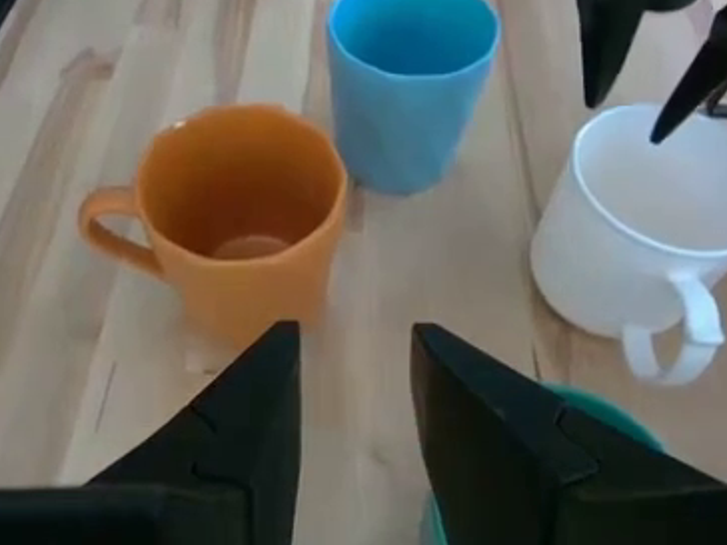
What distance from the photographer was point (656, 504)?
51mm

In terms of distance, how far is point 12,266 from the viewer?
1.116ft

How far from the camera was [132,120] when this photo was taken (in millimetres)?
403

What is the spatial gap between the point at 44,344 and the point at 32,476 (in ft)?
0.217

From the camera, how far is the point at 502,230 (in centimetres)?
37.5

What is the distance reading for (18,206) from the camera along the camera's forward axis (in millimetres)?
361

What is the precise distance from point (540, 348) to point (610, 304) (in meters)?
0.044

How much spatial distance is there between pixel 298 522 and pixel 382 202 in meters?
0.182

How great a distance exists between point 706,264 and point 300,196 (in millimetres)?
171

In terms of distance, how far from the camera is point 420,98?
318 mm

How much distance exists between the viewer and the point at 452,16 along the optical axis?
0.350 metres

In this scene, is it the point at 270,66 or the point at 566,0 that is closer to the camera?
the point at 270,66

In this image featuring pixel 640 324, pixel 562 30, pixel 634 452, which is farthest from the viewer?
pixel 562 30

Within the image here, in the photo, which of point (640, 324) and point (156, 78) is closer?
point (640, 324)

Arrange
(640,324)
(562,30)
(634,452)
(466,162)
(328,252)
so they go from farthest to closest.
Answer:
(562,30), (466,162), (640,324), (328,252), (634,452)

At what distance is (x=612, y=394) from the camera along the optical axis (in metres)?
0.327

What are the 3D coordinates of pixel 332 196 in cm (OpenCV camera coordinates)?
(-1.4, -3.2, 27.4)

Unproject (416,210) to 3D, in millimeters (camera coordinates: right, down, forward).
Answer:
(30, -36, 379)

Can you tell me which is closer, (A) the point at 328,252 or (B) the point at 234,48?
(A) the point at 328,252

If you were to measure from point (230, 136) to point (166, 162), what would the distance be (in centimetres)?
3.2

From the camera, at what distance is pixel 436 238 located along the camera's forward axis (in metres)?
0.370

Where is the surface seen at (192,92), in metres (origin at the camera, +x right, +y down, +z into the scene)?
(-0.114, -0.120, 0.420)

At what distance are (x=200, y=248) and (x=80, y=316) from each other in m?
0.075
